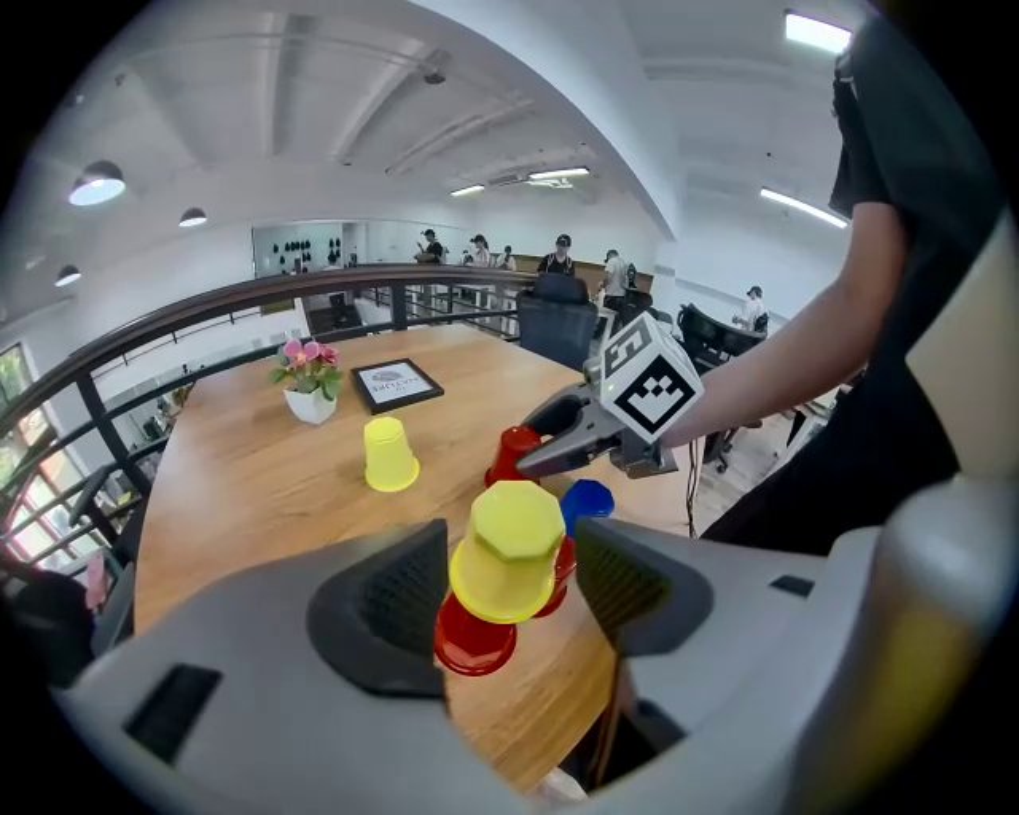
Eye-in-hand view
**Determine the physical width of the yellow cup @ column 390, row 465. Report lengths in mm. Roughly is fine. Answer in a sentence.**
The span of the yellow cup @ column 390, row 465 from edge to edge is 54 mm.

